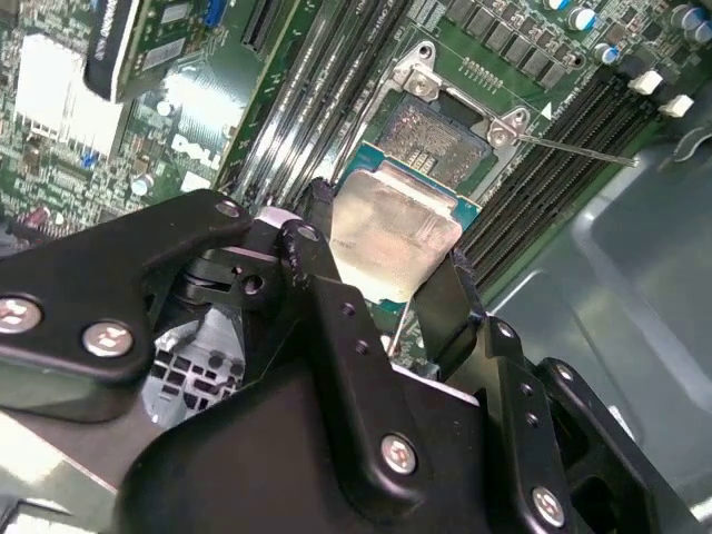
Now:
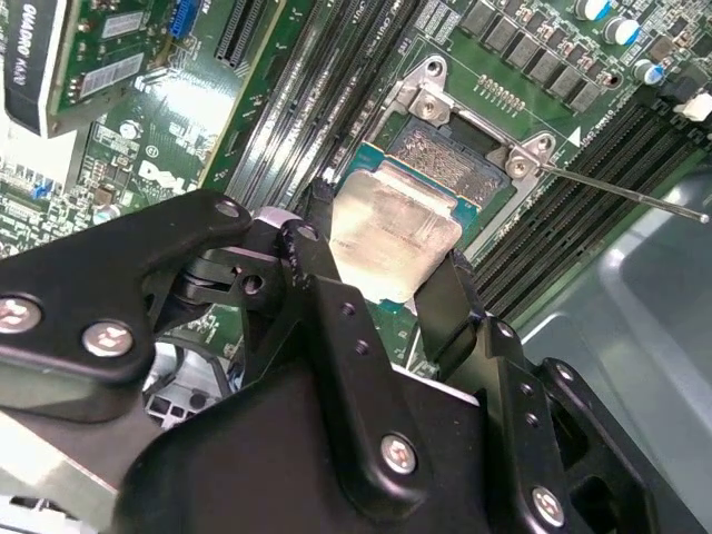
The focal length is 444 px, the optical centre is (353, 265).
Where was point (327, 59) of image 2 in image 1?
[335, 44]
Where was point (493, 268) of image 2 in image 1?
[478, 231]
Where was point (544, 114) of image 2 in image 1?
[519, 90]
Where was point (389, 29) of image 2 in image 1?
[387, 18]
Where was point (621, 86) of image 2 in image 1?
[584, 66]
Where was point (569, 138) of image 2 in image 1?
[541, 112]
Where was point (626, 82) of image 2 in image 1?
[589, 63]
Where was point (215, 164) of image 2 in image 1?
[240, 134]
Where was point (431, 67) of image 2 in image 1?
[422, 51]
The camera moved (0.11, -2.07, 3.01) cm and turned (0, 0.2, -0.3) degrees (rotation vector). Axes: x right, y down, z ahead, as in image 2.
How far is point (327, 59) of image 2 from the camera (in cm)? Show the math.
Match in image 1: (335, 44)
Lens distortion: small
Without the rotation = (335, 44) rotated by (0, -0.2, 0.3) degrees = (335, 44)
Disparity in y = 44 - 59 = -15 px
Pixels from centre = 44 - 265 = -221 px
Depth = (focal length × move down - pixels from centre × move ahead) / disparity = (444 × (-2.07) - (-221) × 3.01) / (-15) = (-919.08 - (-665.21)) / (-15) = -253.87 / (-15) = 16.9 cm
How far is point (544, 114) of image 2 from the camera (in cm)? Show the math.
Match in image 1: (519, 90)
Lens distortion: small
Without the rotation = (519, 90) rotated by (0, -0.2, 0.3) degrees = (518, 91)
Disparity in x = 518 - 544 = -26 px
Pixels from centre = 518 - 353 = 165 px
Depth = (focal length × move right - pixels from centre × move ahead) / disparity = (444 × 0.11 - 165 × 3.01) / (-26) = (48.84 - 496.65) / (-26) = -447.81 / (-26) = 17.2 cm
